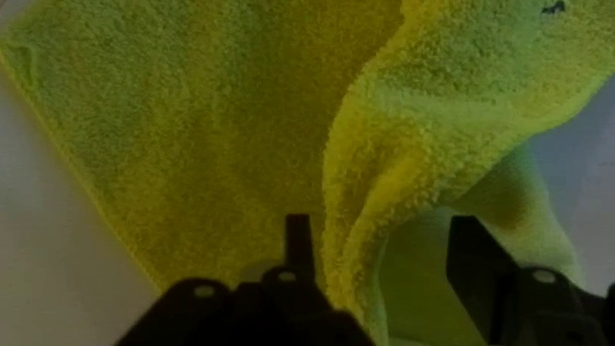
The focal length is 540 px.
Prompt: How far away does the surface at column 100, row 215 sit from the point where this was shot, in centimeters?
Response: approx. 23.4 centimeters

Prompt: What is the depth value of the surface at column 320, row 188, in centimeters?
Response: approx. 22.5 centimeters

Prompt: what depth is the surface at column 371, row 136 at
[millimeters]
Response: approx. 151 millimeters

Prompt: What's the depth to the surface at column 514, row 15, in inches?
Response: approx. 6.8 inches

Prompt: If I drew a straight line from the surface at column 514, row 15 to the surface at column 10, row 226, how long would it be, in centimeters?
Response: approx. 21.9 centimeters

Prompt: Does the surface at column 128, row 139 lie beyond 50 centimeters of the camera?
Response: no

